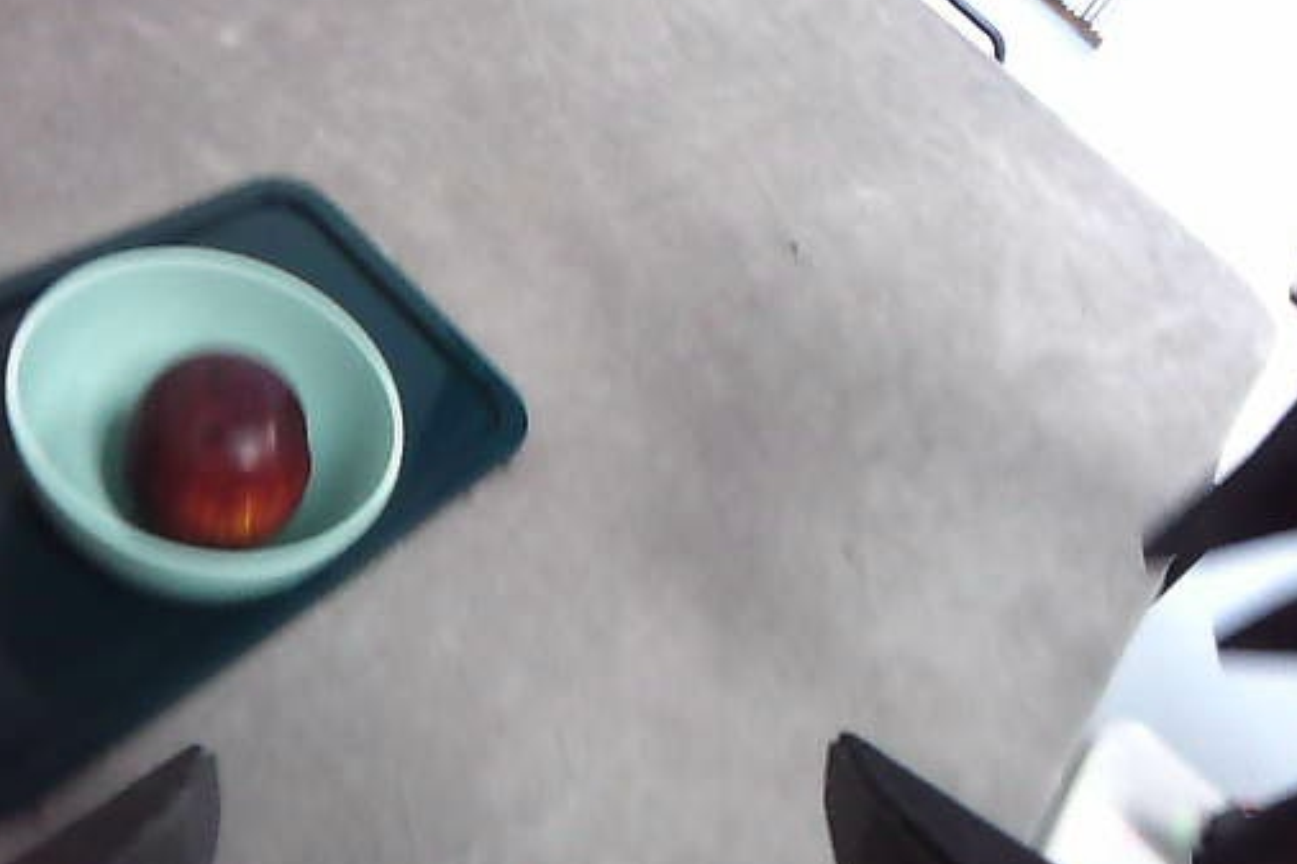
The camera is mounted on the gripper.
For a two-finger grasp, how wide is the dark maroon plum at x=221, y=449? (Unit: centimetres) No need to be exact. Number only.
5

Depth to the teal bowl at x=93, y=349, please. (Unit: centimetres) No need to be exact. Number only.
39

